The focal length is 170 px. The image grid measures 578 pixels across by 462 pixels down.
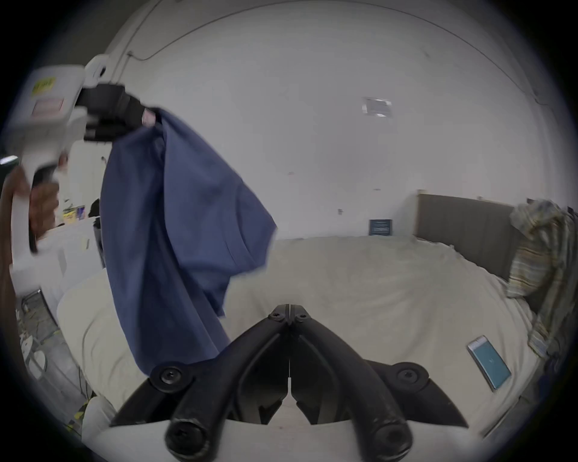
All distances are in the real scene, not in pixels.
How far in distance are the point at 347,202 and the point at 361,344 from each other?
3.205 feet

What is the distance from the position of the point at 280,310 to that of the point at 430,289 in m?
0.580

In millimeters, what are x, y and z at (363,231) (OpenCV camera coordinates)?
(535, -1, 1160)

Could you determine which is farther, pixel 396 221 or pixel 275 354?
pixel 396 221

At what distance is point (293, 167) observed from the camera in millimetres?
1136

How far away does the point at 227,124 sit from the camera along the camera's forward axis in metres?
1.127

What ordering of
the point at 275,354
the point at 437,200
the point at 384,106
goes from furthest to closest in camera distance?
the point at 384,106, the point at 437,200, the point at 275,354

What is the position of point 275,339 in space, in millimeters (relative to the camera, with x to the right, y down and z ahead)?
(-7, 54, 74)

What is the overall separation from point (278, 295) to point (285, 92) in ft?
4.371

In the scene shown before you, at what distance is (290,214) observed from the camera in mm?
1212

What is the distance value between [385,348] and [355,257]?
512mm

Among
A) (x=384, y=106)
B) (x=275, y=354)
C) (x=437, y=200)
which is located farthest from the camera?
(x=384, y=106)

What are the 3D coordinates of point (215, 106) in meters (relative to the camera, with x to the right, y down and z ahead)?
(-0.613, -1.043, 1.096)

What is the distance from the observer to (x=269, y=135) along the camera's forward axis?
1107 mm

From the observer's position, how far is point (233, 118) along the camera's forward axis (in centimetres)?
110.7

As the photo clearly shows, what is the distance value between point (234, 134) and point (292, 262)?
3.462ft

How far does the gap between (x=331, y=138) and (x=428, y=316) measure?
3.738ft

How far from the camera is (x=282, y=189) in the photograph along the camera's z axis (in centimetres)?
118.2

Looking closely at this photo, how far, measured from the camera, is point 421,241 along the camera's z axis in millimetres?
813

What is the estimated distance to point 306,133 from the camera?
3.505 ft

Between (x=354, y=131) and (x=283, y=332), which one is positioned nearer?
(x=283, y=332)

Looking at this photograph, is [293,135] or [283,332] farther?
[293,135]

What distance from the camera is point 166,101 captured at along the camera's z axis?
44.20 inches
